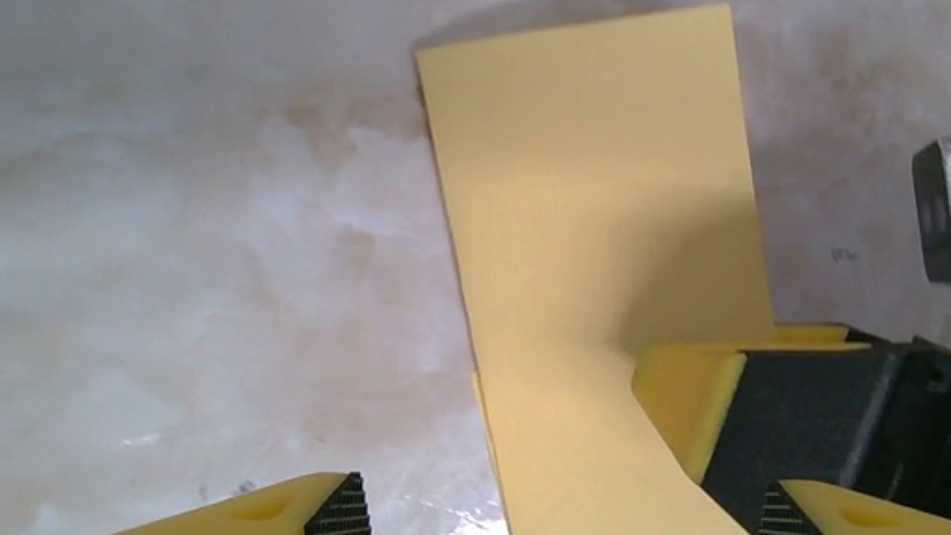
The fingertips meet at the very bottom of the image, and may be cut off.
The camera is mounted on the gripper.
Along the line the hand is pointing, how far ahead of the fingertips does the sheet near column 593, row 221 lie?
13.4 cm
how far left or right do the fingers have to go to be in line with the sheet near column 593, row 221
right 0.8 cm
